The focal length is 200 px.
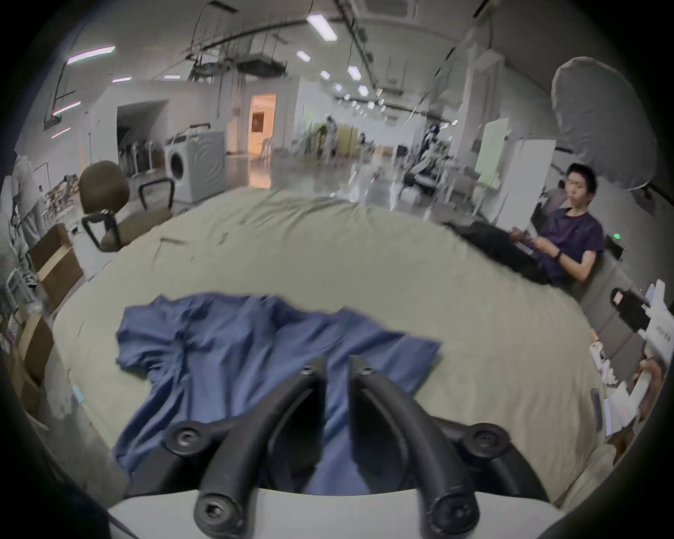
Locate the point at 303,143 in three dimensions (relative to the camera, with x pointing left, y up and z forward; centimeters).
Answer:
(110.6, 415.5, 564.2)

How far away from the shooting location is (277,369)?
0.262 m

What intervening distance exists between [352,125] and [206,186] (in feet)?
18.163

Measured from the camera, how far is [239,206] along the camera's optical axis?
2.406 ft

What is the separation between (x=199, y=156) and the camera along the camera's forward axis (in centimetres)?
164.9

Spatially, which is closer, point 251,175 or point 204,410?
point 204,410

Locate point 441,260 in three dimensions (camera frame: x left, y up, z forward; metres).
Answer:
(-0.345, 0.031, 0.609)

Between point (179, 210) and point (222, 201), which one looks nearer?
point (222, 201)

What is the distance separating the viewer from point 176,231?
1.750 ft

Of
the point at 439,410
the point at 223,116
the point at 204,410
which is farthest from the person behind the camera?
the point at 223,116

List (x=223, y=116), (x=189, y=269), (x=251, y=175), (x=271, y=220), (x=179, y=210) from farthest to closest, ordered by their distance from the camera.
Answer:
1. (x=223, y=116)
2. (x=251, y=175)
3. (x=179, y=210)
4. (x=271, y=220)
5. (x=189, y=269)

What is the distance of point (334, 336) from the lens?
32.5 centimetres

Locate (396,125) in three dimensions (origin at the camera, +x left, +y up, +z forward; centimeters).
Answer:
(-192.4, 471.7, 522.2)

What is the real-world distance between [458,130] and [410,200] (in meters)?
3.665

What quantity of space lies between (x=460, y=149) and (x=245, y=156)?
6.388 meters

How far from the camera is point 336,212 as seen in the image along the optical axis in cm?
79.3

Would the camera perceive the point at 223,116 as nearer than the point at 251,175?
No

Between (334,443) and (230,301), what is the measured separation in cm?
29.3

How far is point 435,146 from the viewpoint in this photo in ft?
10.212

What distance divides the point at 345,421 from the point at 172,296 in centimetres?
39.9

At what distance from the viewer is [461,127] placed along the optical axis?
3.799 m

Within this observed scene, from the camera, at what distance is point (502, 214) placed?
2.600 metres

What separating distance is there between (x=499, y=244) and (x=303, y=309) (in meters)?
0.793
